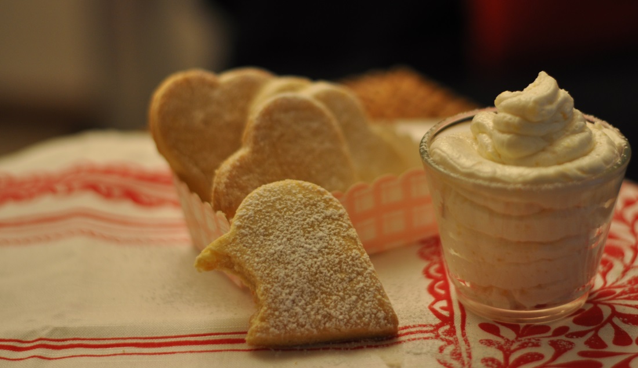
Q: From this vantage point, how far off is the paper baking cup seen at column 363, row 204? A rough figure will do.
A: 39 centimetres
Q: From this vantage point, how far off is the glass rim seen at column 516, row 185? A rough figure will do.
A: 31 centimetres
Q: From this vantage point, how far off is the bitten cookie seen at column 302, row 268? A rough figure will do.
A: 34 centimetres
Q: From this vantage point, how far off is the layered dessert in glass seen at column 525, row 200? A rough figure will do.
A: 31 centimetres
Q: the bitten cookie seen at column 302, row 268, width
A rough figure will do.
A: 6 centimetres
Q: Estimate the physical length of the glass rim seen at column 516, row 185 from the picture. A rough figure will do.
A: 7 centimetres
